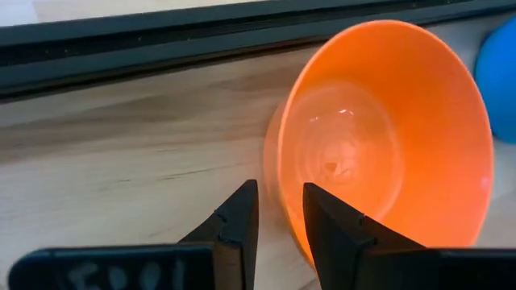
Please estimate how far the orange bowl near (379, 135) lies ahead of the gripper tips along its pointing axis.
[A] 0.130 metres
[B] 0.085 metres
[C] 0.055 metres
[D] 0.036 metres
[C] 0.055 metres
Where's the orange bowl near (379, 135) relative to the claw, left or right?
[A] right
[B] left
[A] right
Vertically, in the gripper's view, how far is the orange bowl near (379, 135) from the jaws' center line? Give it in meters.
Up: 0.008 metres.
